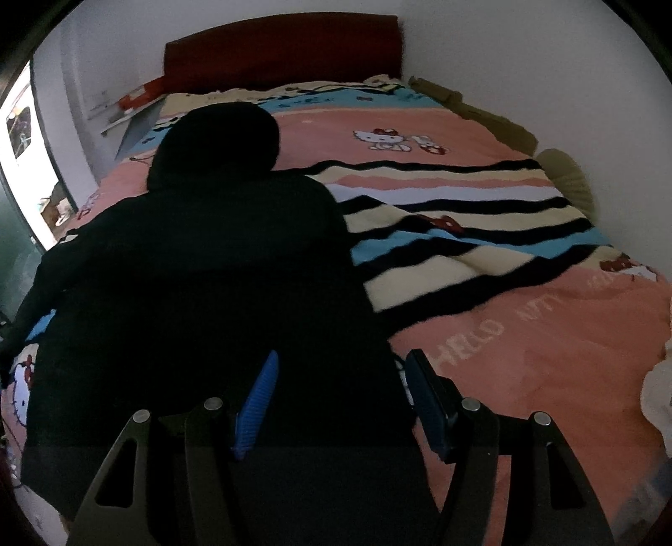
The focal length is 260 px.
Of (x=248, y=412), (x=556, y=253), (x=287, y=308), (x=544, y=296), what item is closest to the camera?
(x=248, y=412)

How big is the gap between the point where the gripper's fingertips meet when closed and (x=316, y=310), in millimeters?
111

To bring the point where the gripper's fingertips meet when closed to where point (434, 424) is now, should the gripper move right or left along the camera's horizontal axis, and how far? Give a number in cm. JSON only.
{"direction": "right", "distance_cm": 3.0}

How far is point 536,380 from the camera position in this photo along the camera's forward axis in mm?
200

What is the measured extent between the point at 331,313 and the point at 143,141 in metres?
1.350

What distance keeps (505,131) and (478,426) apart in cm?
96.8

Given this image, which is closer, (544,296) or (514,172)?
(544,296)

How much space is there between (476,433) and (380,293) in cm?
21.8

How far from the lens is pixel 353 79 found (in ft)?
3.958

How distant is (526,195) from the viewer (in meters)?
0.442

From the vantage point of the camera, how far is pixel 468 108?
0.782 m

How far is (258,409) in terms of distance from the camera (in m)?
0.082

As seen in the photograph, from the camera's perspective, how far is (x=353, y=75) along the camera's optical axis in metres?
1.186

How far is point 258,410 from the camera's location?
82 millimetres

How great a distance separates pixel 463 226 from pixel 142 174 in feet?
2.834

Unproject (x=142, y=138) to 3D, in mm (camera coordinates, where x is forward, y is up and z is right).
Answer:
(861, 757, -1022)

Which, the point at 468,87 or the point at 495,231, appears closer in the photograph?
the point at 495,231

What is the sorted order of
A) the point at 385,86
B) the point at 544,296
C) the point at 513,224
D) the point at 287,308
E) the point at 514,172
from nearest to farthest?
the point at 287,308
the point at 544,296
the point at 513,224
the point at 514,172
the point at 385,86

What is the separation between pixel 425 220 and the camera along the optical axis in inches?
13.85

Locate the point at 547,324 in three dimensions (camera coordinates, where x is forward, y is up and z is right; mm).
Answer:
(244, -47, 256)

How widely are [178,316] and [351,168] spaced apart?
0.447 meters

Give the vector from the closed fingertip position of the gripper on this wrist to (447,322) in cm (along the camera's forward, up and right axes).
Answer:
(12.0, -0.1, 10.8)

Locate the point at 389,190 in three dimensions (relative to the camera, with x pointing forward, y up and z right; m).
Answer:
(0.459, 0.182, 0.090)

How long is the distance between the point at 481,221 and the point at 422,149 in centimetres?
33.1

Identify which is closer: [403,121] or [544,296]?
[544,296]

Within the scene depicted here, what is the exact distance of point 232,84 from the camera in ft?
3.485

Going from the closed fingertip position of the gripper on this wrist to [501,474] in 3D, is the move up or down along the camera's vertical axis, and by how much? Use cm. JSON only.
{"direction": "down", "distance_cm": 13.0}
